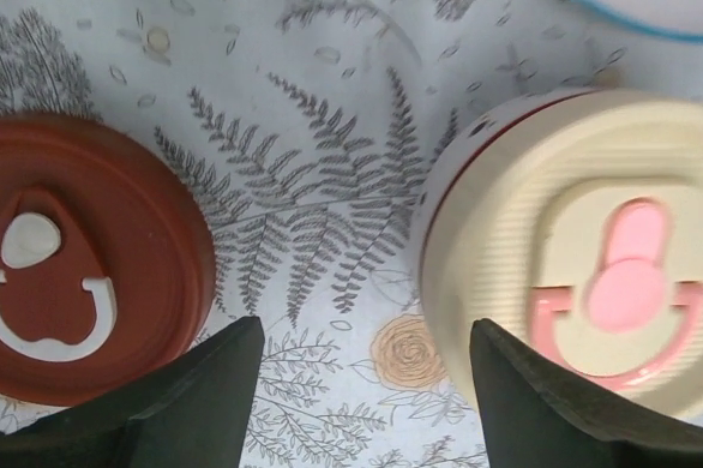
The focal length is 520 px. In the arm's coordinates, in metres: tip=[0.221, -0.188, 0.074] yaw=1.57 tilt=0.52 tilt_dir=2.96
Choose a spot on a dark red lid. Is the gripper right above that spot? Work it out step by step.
Dark red lid: at (62, 322)
Where the gripper would land: (352, 250)
Error right in the image ≈ -0.111 m
Error up in the image ≈ -0.019 m
Image right, in the arm's axes = (cos(yaw), sin(yaw)) = (cos(1.57), sin(1.57)) = (0.001, 1.000)
Image up, in the arm's axes = (-sin(yaw), cos(yaw)) = (-1.000, 0.001)
Move = error right * image right + error up * image up = -0.111 * (0.001, 1.000) + (-0.019) * (-1.000, 0.001) = (0.019, -0.111) m
New position = tip + move = (0.221, -0.188) + (0.019, -0.111) = (0.240, -0.299) m
Distance to move = sqrt(0.019^2 + (-0.111)^2) = 0.113 m
Lined up (within 0.02 m)? 0.113 >= 0.02, so no
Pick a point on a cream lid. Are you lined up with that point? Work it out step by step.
Cream lid: at (617, 241)
Where the gripper would land: (352, 250)
Error right in the image ≈ 0.071 m
Error up in the image ≈ 0.024 m
Image right, in the arm's axes = (cos(yaw), sin(yaw)) = (cos(1.57), sin(1.57)) = (0.001, 1.000)
Image up, in the arm's axes = (-sin(yaw), cos(yaw)) = (-1.000, 0.001)
Move = error right * image right + error up * image up = 0.071 * (0.001, 1.000) + 0.024 * (-1.000, 0.001) = (-0.024, 0.071) m
New position = tip + move = (0.221, -0.188) + (-0.024, 0.071) = (0.197, -0.117) m
Distance to move = sqrt((-0.024)^2 + 0.071^2) = 0.075 m
Lined up (within 0.02 m)? 0.075 >= 0.02, so no
